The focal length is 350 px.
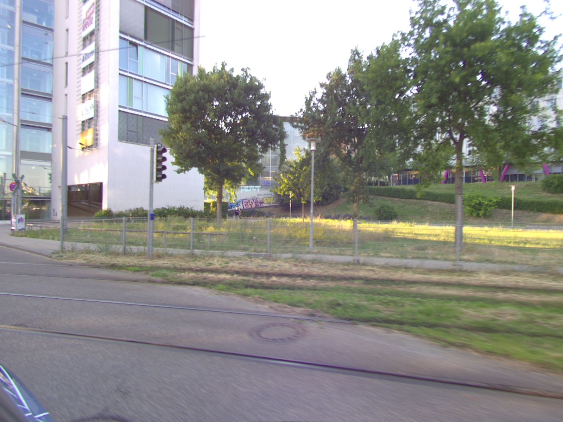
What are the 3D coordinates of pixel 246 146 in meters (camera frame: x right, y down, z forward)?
(-2.20, -4.01, 22.61)

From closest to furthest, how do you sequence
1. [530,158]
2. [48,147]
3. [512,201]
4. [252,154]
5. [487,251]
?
[487,251], [530,158], [252,154], [48,147], [512,201]

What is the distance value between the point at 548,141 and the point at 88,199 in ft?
177

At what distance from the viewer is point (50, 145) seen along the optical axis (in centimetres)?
3872

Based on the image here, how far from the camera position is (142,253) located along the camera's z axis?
11.6m

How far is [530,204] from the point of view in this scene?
41.6m

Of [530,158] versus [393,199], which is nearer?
[530,158]

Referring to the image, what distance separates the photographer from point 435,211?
48.2 metres

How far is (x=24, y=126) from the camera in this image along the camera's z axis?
37921mm

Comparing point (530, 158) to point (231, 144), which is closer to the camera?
point (530, 158)

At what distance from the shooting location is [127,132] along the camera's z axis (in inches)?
1256

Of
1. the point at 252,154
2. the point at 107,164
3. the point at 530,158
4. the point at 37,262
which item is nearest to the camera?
the point at 37,262

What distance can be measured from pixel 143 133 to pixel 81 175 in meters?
6.95

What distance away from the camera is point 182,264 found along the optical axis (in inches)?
387

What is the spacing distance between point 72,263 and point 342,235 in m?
11.4

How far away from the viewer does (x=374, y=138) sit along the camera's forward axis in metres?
15.5

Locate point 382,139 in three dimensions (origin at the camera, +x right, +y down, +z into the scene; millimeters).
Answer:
(4631, -3186, 15919)

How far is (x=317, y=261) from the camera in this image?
10.0m

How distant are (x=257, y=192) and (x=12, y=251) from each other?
53932mm

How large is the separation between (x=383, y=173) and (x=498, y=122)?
20.0ft

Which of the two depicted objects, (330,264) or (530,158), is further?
(530,158)

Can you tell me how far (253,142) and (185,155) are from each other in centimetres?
443

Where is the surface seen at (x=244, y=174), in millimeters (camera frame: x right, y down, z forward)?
(-2294, -2247, 22153)
